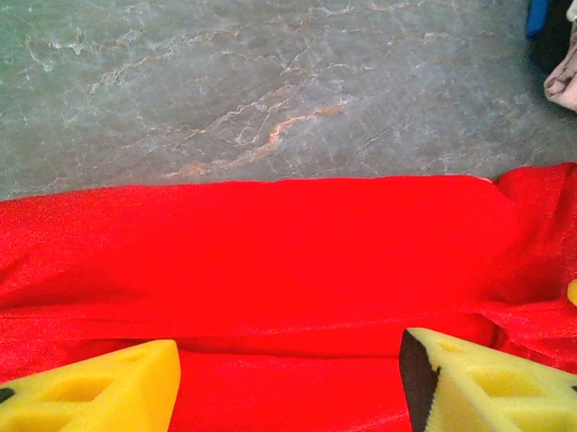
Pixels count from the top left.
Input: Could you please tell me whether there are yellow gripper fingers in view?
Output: Yes, there are.
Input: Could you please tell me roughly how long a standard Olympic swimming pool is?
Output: A standard Olympic swimming pool is 50 metres long.
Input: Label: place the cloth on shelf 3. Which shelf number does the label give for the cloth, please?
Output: The label says the cloth should go on shelf 3.
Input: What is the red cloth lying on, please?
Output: A grey, marble-patterned surface.
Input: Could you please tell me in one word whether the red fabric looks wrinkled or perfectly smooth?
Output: Wrinkled.
Input: what is distance of the spot at <246, 234> to the camera
[m] Roughly is fine.
Output: 0.27 meters
Input: Would the spot at <317, 239> be farther from the viewpoint than the spot at <337, 42>? (Y/N)
Output: N
Input: For this image, determine the depth of the red t-shirt at <271, 253>. [m] Roughly is fine.
Output: 0.28 meters
